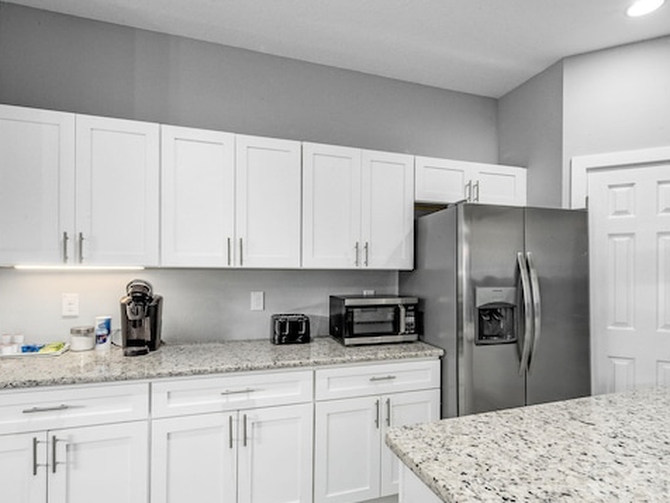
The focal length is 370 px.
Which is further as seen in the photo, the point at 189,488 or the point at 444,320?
the point at 444,320

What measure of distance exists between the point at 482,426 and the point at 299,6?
7.70ft

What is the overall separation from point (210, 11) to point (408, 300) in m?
2.16

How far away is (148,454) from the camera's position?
1770 mm

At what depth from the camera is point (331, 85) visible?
2.90 m

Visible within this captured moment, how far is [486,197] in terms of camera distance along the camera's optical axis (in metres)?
2.87

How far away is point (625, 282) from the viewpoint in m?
2.46

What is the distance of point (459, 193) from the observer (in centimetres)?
279

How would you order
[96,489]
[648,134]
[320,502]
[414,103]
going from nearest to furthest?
[96,489] → [320,502] → [648,134] → [414,103]

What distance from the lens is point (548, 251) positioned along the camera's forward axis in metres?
2.31

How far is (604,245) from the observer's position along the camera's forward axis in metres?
2.52

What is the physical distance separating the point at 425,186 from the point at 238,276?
1465 mm

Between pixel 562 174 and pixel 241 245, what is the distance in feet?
7.53

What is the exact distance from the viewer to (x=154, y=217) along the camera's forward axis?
213 centimetres

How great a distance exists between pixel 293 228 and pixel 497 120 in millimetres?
2226

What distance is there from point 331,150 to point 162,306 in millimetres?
1462

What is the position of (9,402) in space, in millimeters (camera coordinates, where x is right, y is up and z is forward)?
(-1403, -653, 1614)

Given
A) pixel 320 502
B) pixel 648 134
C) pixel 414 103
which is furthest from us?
pixel 414 103

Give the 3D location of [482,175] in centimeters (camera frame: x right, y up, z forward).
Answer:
(112, 57, 286)

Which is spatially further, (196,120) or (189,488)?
(196,120)

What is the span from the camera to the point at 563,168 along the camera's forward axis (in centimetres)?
268

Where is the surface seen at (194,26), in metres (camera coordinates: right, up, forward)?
(-0.88, 1.42, 2.45)

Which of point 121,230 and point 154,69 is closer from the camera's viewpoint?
point 121,230
